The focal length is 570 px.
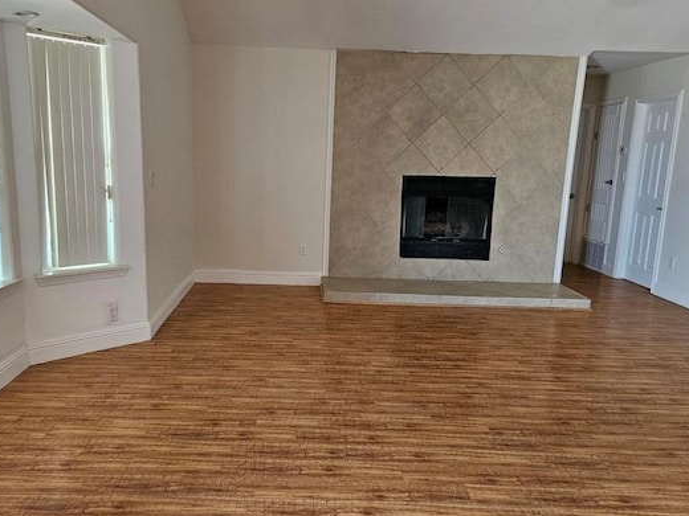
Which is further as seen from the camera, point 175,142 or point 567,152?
point 567,152

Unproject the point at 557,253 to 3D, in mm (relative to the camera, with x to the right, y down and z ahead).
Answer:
(2289, -46, 6215)

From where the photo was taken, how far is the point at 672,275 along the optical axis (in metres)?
6.05

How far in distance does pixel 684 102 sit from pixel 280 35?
13.7ft

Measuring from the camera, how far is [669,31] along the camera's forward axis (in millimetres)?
5491

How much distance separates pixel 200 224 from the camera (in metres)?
5.92

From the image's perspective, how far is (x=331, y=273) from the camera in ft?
19.9

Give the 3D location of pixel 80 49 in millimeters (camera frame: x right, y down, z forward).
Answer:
(-1702, -1342, 3609)

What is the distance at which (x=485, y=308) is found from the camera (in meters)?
5.47

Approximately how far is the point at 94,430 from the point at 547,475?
7.18 feet

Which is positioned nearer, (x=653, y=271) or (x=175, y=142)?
(x=175, y=142)

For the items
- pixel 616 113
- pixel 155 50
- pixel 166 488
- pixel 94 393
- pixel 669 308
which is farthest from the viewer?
pixel 616 113

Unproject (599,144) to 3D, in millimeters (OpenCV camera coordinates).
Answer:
(3354, -1488, 7665)

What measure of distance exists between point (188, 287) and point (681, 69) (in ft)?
18.1

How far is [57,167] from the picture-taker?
3.57m

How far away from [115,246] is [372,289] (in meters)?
2.54

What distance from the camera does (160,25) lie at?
4428 millimetres

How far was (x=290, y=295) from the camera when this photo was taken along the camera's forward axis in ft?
18.5

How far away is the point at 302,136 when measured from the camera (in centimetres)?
586

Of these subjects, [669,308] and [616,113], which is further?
[616,113]

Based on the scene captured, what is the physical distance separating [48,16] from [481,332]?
3757 millimetres

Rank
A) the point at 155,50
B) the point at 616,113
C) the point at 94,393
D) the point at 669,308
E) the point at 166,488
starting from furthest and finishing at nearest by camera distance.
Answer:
1. the point at 616,113
2. the point at 669,308
3. the point at 155,50
4. the point at 94,393
5. the point at 166,488

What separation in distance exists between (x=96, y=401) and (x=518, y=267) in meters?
4.58
